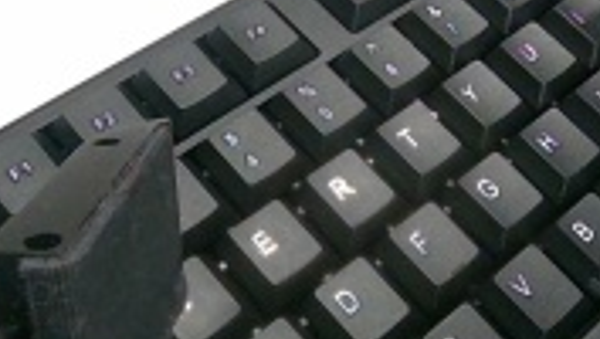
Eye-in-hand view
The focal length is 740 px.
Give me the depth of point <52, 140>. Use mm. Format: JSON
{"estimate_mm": 151}
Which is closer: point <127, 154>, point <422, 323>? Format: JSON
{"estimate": "point <127, 154>"}
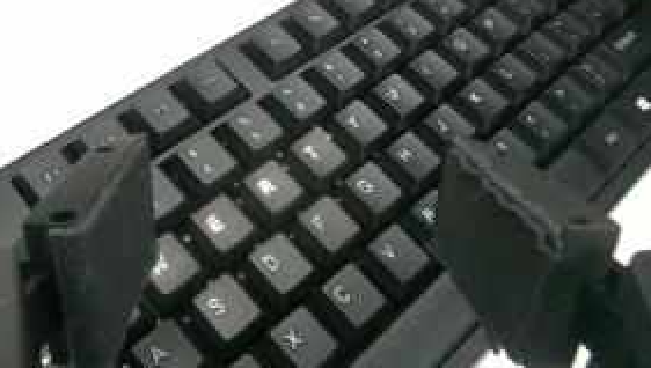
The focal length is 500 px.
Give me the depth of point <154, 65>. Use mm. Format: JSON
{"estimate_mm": 185}
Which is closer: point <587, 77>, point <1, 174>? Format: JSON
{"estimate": "point <1, 174>"}
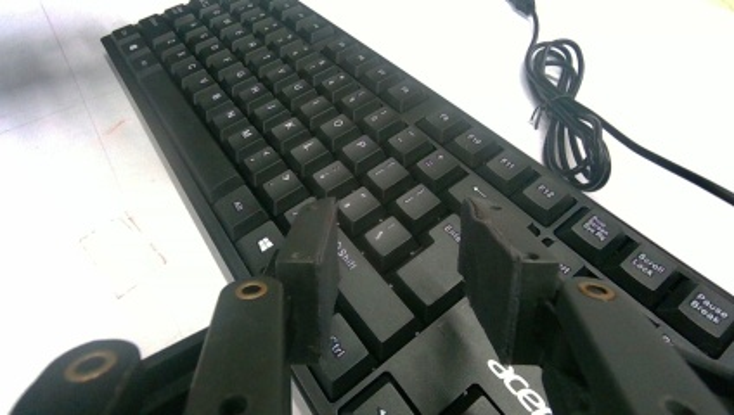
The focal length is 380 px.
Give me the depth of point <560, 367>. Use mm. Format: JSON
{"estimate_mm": 67}
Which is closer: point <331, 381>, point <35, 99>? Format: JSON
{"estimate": "point <331, 381>"}
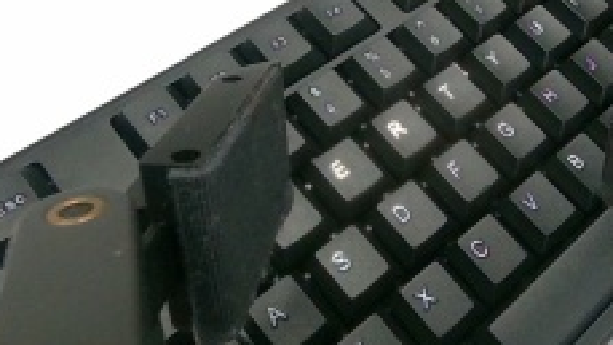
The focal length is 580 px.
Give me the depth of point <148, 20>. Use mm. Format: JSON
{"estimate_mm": 193}
